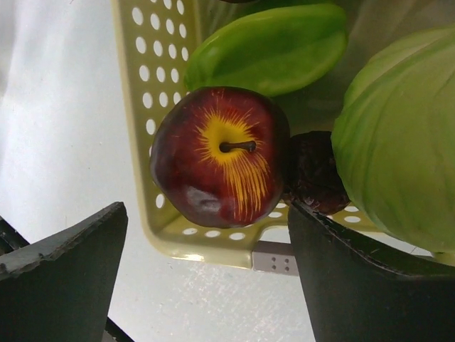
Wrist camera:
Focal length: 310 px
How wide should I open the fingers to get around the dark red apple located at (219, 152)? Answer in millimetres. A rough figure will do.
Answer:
63 millimetres
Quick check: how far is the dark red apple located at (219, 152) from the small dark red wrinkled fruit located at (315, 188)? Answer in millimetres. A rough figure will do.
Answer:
69 millimetres
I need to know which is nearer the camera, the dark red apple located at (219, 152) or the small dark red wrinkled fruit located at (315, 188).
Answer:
the dark red apple
